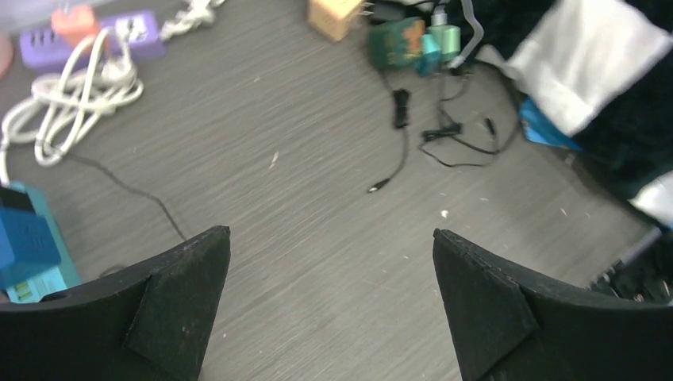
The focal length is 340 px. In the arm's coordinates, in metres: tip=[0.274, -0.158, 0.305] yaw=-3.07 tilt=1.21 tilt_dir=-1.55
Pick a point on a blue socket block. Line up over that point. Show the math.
Blue socket block: pixel (428, 63)
Going straight down, the gripper lands at: (303, 282)
Offset right in the image ≈ 0.167 m
Offset up in the image ≈ 0.303 m
Image right, in the arm's axes = (cos(yaw), sin(yaw)) = (cos(-3.07), sin(-3.07)) = (-0.997, -0.072)
Image up, in the arm's axes = (-sin(yaw), cos(yaw)) = (0.072, -0.997)
Move = offset right × image right + offset up × image up = 0.167 × (-0.997, -0.072) + 0.303 × (0.072, -0.997) = (-0.145, -0.314) m
Goal = tip + move = (0.274, -0.158) + (-0.145, -0.314) = (0.129, -0.472) m
Length of the move = √((-0.145)² + (-0.314)²) = 0.346 m
Lined up to begin with (within 0.02 m)? 0.346 ≥ 0.02, so no
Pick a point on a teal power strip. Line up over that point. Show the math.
Teal power strip: pixel (59, 278)
Going straight down, the gripper lands at: (303, 282)
Offset right in the image ≈ -0.258 m
Offset up in the image ≈ -0.001 m
Image right, in the arm's axes = (cos(yaw), sin(yaw)) = (cos(-3.07), sin(-3.07)) = (-0.997, -0.072)
Image up, in the arm's axes = (-sin(yaw), cos(yaw)) = (0.072, -0.997)
Move = offset right × image right + offset up × image up = -0.258 × (-0.997, -0.072) + (-0.001) × (0.072, -0.997) = (0.257, 0.020) m
Goal = tip + move = (0.274, -0.158) + (0.257, 0.020) = (0.531, -0.138) m
Length of the move = √(0.257² + 0.020²) = 0.258 m
Lined up to begin with (within 0.02 m)? 0.258 ≥ 0.02, so no
